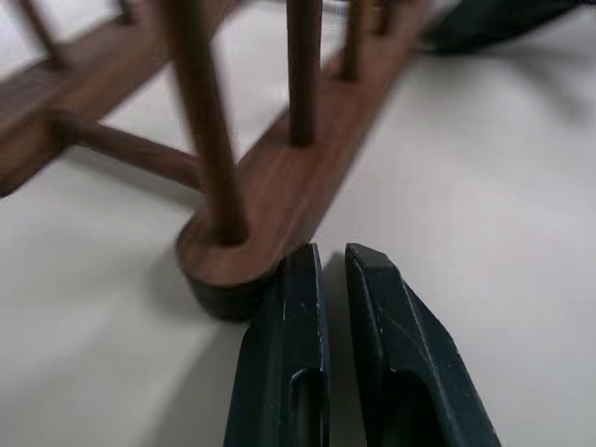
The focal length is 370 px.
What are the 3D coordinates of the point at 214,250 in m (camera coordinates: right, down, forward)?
(-0.020, 0.006, 0.088)

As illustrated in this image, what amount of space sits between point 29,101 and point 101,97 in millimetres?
26

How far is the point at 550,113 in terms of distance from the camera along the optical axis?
0.16 m

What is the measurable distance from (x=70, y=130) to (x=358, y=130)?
0.10 m

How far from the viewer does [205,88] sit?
6.2cm

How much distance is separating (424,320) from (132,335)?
73 millimetres

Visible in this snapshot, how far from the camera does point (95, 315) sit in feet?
0.32

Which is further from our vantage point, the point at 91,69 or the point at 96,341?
the point at 91,69

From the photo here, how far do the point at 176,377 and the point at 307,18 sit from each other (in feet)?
0.30

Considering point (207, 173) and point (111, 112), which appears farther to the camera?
point (111, 112)

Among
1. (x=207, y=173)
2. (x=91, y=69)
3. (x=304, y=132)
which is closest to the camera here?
(x=207, y=173)

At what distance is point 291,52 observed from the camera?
9.3 centimetres

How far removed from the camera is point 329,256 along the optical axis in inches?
4.30

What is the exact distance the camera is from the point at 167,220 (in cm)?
11.7

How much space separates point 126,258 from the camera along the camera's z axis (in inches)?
4.26

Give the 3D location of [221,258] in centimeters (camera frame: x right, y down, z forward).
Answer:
(-1.8, 0.8, 8.7)

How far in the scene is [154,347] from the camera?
0.306 ft

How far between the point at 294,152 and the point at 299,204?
0.068 feet

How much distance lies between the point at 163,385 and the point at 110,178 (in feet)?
0.26

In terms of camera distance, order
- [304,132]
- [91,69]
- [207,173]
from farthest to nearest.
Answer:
[91,69] > [304,132] > [207,173]

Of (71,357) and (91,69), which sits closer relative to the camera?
(71,357)

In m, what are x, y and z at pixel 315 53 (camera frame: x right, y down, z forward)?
(0.004, -0.043, 0.092)

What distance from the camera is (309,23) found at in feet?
0.28
